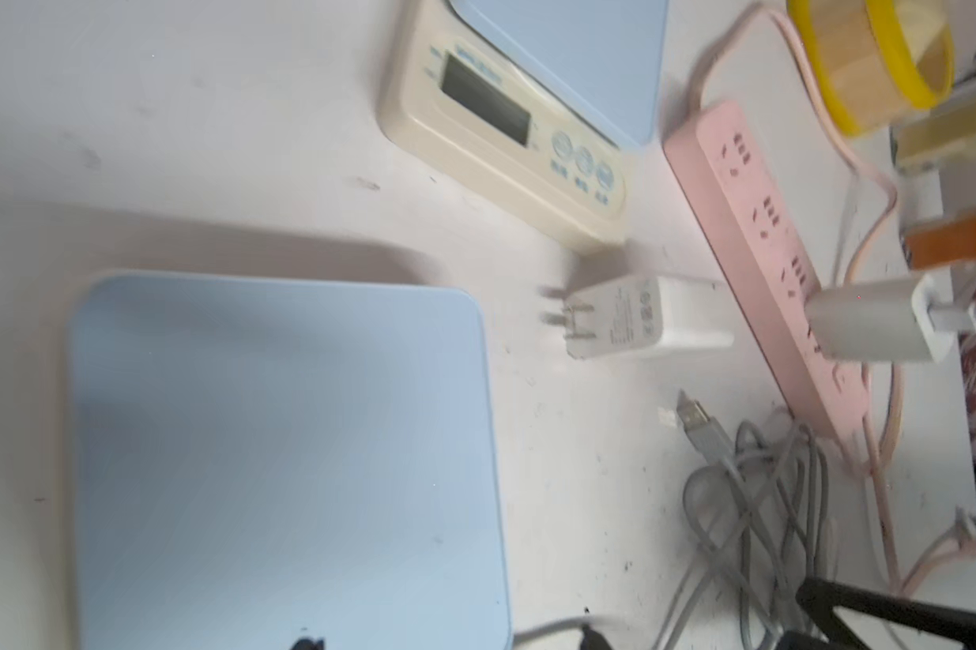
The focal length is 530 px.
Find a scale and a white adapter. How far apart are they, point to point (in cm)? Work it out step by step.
Scale: pixel (288, 507), depth ≈ 15.0 cm
White adapter: pixel (641, 317), depth ≈ 22.8 cm
Gap across the image ≈ 14.0 cm
Depth gap = 22.8 - 15.0 = 7.8 cm
Total distance = √(gap across the image² + depth gap²) = √(14.0² + 7.8²) = 16.0 cm
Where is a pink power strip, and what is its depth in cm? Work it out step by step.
Location: (720, 168)
Opposite edges: (696, 116), (847, 440)
Span in pixels = √((847 - 696)² + (440 - 116)²) = 357 px
True span ≈ 23.0 cm
Distance = focal length · true span / span in pixels = 530 · 23.0 / 357 = 34.1 cm
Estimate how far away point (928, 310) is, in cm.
29.6
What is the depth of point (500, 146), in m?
0.230
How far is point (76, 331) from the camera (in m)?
0.128
